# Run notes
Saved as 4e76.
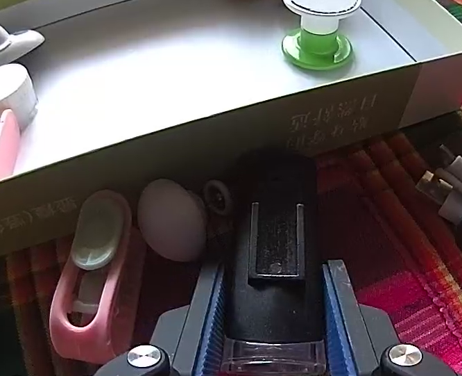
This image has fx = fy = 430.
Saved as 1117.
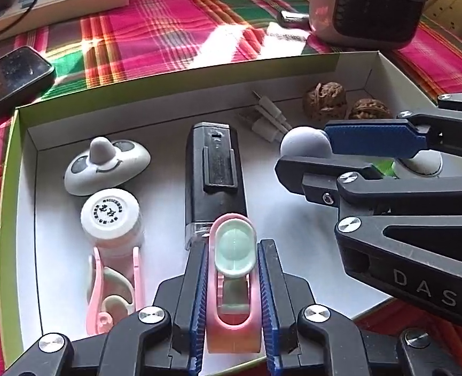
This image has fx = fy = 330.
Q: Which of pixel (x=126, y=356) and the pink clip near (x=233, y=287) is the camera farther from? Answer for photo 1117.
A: pink clip near (x=233, y=287)
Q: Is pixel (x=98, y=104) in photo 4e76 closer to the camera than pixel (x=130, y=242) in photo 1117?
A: No.
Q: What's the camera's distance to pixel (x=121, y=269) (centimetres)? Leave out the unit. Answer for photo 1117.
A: 12.7
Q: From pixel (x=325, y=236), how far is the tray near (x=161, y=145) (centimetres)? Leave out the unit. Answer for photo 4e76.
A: 6.0
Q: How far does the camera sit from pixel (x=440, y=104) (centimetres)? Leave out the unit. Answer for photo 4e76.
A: 15.6
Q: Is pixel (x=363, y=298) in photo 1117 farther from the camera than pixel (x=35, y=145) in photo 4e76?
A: No.
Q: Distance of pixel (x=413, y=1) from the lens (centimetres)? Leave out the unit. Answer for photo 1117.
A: 22.9
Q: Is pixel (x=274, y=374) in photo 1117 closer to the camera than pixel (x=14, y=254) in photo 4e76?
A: Yes.
